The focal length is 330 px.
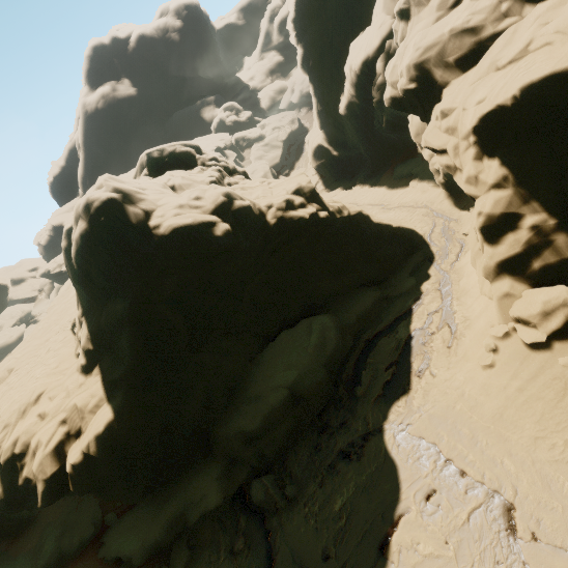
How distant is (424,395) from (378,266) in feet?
26.4

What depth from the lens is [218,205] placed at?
489 inches

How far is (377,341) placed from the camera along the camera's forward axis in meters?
14.6

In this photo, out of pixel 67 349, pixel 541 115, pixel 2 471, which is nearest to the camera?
pixel 541 115

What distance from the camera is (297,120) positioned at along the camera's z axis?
6300 centimetres

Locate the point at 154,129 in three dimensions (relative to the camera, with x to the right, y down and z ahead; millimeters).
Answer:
(-29044, -34482, 74918)

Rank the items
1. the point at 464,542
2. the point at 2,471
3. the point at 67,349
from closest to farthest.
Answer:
the point at 464,542
the point at 2,471
the point at 67,349

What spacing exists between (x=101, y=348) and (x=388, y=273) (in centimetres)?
1452

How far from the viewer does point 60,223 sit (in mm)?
75650

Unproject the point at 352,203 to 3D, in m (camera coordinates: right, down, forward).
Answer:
(6.77, -7.90, 33.61)

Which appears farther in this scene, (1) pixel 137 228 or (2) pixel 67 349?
(2) pixel 67 349

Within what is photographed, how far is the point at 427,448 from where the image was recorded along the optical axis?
32.6ft

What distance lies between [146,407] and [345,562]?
7.73 m

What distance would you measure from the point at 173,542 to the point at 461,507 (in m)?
9.52

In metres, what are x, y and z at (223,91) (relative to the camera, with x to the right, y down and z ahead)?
(-14.77, -45.94, 81.37)

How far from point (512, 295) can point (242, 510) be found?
37.9 feet

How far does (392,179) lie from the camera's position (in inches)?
1276

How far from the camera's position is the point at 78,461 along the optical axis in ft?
34.7

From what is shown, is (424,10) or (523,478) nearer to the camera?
(523,478)

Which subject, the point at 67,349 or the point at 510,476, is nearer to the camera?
the point at 510,476

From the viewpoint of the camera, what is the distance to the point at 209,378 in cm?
1327

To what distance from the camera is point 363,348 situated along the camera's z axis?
48.1 ft

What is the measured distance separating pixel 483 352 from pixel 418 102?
11227 millimetres
